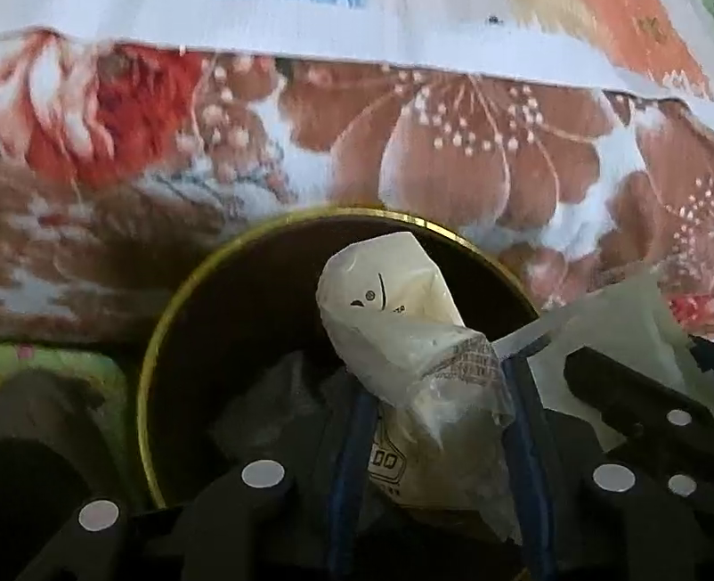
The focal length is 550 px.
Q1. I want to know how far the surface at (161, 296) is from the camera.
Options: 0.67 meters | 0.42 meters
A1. 0.42 meters

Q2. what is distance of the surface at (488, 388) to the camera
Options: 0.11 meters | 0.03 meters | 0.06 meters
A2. 0.11 meters

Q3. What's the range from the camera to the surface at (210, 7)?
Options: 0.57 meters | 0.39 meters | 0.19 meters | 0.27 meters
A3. 0.27 meters

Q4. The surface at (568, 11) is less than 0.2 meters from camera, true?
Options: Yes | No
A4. No

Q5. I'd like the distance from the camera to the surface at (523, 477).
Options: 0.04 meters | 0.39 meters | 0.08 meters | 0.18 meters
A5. 0.08 meters

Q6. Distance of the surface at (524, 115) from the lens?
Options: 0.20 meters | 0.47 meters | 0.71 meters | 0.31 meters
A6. 0.31 meters

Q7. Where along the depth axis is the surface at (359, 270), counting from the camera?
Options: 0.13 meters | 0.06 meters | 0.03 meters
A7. 0.13 meters

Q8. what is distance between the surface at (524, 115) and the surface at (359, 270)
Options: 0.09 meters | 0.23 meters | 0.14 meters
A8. 0.23 meters

